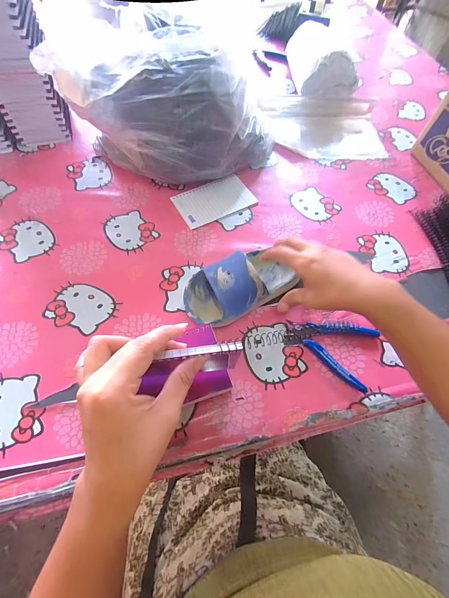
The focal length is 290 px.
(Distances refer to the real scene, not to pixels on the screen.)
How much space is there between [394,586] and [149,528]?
14.51 inches

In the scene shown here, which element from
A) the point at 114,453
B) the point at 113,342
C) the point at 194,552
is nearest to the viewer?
the point at 114,453

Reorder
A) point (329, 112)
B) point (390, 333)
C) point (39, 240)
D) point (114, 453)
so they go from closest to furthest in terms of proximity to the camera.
point (114, 453) → point (390, 333) → point (39, 240) → point (329, 112)

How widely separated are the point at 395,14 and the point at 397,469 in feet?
7.54

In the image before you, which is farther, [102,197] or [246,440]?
[102,197]

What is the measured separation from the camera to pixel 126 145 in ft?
1.48

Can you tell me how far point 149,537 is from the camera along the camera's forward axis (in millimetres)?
405

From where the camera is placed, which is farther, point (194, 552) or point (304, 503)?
point (304, 503)

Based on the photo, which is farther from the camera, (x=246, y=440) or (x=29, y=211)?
(x=29, y=211)

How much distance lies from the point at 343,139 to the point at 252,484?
66.4 cm

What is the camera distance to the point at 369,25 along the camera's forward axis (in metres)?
0.91

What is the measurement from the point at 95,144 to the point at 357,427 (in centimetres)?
126.3

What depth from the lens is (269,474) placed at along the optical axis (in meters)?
0.41

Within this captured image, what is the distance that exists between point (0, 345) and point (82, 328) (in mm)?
100

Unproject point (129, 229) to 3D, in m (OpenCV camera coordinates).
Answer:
(-0.152, -0.111, 0.460)

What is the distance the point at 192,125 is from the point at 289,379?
14.75 inches

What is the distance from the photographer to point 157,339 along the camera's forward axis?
0.21m

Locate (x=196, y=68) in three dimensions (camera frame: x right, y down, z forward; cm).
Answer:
(-3.6, -30.2, 38.2)

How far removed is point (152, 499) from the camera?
468mm

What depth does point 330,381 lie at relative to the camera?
355 millimetres

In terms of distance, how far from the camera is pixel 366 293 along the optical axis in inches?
11.45

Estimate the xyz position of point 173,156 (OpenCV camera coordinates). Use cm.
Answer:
(-7.8, -22.0, 44.6)

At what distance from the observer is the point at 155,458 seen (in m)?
0.20
